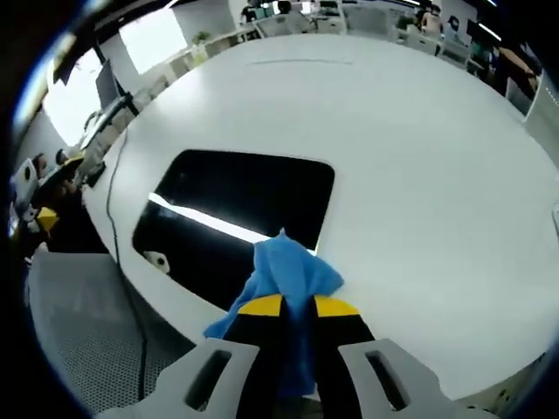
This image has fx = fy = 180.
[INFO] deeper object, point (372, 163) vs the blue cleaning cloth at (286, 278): point (372, 163)
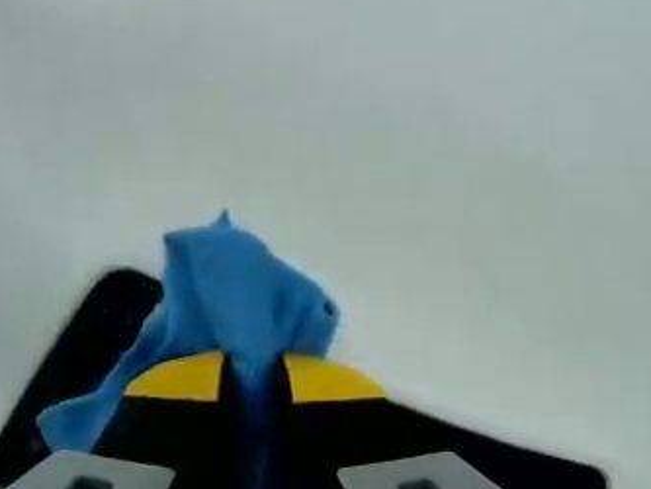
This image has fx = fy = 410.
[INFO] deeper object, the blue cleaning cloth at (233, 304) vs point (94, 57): point (94, 57)
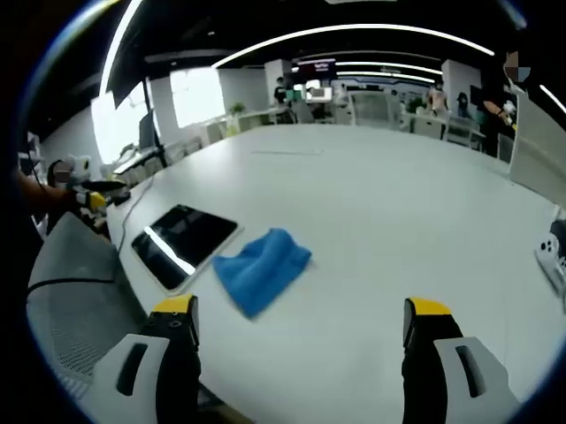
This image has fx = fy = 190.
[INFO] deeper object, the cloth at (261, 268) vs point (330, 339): the cloth at (261, 268)
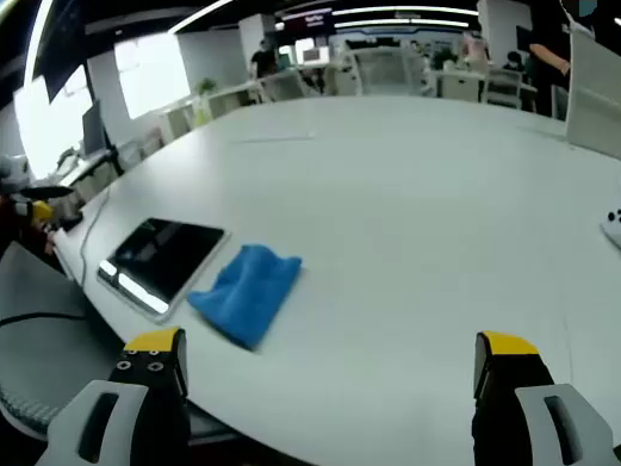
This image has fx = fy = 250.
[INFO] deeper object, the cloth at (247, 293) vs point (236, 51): point (236, 51)
